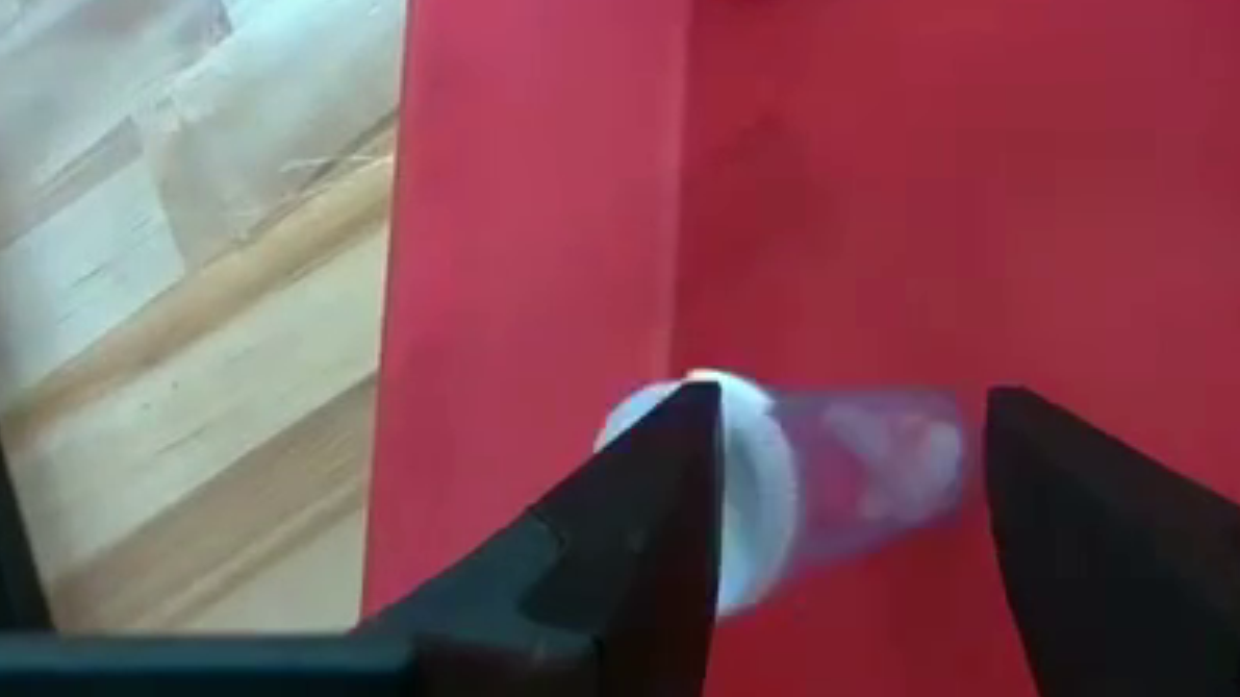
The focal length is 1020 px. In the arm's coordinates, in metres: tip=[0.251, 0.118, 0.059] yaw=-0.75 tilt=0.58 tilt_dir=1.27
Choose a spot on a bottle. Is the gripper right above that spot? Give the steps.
Bottle: at (804, 489)
Going straight down, the gripper lands at: (892, 426)
Gap right in the image ≈ -0.004 m
Gap up in the image ≈ -0.007 m
Image right, in the arm's axes = (cos(yaw), sin(yaw)) = (cos(-0.75), sin(-0.75)) = (0.732, -0.682)
Image up, in the arm's axes = (-sin(yaw), cos(yaw)) = (0.682, 0.732)
Move = gap right × image right + gap up × image up = -0.004 × (0.732, -0.682) + (-0.007) × (0.682, 0.732) = (-0.008, -0.002) m
Goal = tip + move = (0.251, 0.118) + (-0.008, -0.002) = (0.243, 0.116) m
Length of the move = √((-0.008)² + (-0.002)²) = 0.008 m
Lined up (within 0.02 m)? 0.008 < 0.02, so yes
